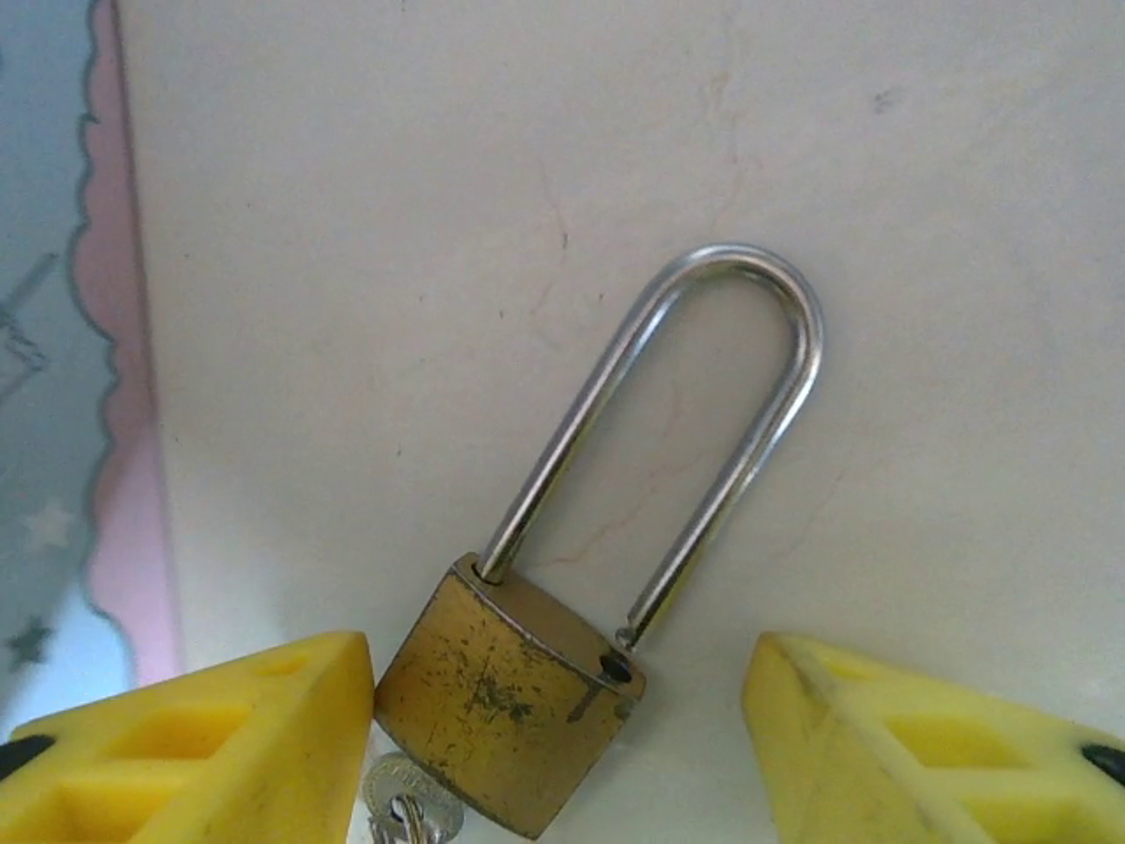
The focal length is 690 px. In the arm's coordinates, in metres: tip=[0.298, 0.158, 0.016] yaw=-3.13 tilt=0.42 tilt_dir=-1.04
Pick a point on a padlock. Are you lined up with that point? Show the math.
Padlock: pixel (498, 690)
Spot straight below the gripper: (569, 669)
Error right in the image ≈ -0.007 m
Error up in the image ≈ 0.000 m
Image right, in the arm's axes = (cos(yaw), sin(yaw)) = (cos(-3.13), sin(-3.13)) = (-1.000, -0.012)
Image up, in the arm's axes = (-sin(yaw), cos(yaw)) = (0.012, -1.000)
Move = error right × image right + error up × image up = -0.007 × (-1.000, -0.012) + 0.000 × (0.012, -1.000) = (0.007, 0.000) m
Target = tip + move = (0.298, 0.158) + (0.007, 0.000) = (0.305, 0.158) m
Distance to move = √(0.007² + 0.000²) = 0.007 m
Lined up (within 0.02 m)? 0.007 < 0.02, so yes
